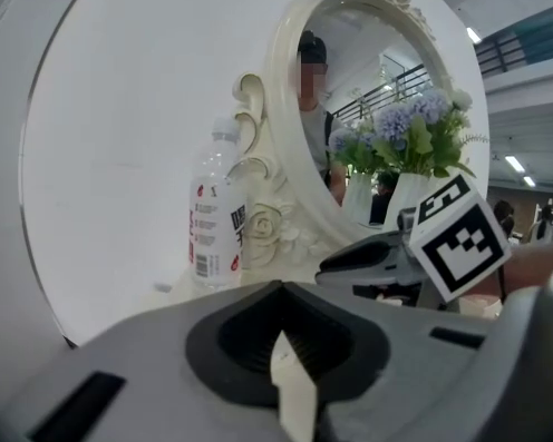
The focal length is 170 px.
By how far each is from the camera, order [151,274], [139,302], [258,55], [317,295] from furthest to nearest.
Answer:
1. [151,274]
2. [139,302]
3. [258,55]
4. [317,295]

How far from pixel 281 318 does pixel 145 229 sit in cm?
36.9

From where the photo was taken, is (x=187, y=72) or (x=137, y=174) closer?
(x=187, y=72)

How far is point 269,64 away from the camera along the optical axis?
19.0 centimetres

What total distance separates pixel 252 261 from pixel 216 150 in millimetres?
182

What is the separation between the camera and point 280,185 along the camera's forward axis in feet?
0.83

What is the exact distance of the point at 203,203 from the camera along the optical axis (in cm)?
15.2

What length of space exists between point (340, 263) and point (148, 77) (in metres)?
0.51

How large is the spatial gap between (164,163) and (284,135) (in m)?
0.25

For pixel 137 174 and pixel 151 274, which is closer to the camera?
pixel 137 174

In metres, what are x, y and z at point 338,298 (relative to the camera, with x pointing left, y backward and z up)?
(-0.033, -0.086, -0.043)

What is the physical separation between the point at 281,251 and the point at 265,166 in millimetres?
142

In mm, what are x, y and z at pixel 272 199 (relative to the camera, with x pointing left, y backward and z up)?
(6, -259, 33)

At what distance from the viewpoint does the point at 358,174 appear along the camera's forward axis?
350 millimetres

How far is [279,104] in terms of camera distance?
0.21 metres

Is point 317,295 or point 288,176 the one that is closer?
point 317,295

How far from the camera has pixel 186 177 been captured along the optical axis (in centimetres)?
30.7

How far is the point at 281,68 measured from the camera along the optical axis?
0.632 ft

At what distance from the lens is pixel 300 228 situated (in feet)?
0.92

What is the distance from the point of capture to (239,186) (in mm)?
168

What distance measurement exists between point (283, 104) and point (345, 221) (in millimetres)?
214

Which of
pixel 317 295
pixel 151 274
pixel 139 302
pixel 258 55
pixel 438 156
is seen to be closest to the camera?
pixel 317 295

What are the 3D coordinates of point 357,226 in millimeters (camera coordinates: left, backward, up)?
(-145, -286, -12)
